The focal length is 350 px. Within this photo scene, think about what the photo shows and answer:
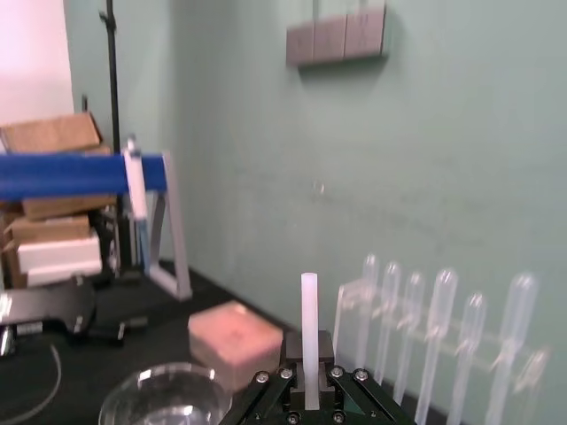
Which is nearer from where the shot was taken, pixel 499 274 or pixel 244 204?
pixel 499 274

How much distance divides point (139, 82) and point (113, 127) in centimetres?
53.8

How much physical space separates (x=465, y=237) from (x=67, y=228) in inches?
63.20

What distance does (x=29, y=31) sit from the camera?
2.013 meters

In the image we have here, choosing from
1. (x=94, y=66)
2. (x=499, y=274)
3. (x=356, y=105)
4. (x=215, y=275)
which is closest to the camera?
(x=499, y=274)

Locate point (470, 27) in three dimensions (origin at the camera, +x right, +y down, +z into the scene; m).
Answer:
(0.307, -0.319, 0.576)

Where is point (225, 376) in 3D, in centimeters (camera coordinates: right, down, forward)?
(-7.9, 20.5, 44.9)

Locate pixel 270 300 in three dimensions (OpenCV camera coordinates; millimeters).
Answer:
(-49, 248, 1050)

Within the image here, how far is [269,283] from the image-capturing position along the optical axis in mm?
1043

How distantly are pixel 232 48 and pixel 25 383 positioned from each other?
0.928 m

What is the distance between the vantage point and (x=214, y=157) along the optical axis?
1153 mm

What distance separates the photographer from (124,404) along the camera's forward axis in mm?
276

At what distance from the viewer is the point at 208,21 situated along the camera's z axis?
107.7 cm

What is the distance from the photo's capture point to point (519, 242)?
569 millimetres

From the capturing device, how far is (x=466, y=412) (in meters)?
0.667

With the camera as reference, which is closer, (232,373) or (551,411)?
(232,373)

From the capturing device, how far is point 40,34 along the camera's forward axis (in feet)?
6.717

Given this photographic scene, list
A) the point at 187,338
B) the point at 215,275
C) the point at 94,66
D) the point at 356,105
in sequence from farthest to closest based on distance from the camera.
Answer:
the point at 94,66 → the point at 215,275 → the point at 356,105 → the point at 187,338

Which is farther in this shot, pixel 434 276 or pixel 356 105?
pixel 356 105

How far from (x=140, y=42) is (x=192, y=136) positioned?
0.543m

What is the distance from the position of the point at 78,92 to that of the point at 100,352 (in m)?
2.164

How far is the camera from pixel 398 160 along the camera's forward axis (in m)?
0.702

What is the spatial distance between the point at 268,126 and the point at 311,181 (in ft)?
0.685
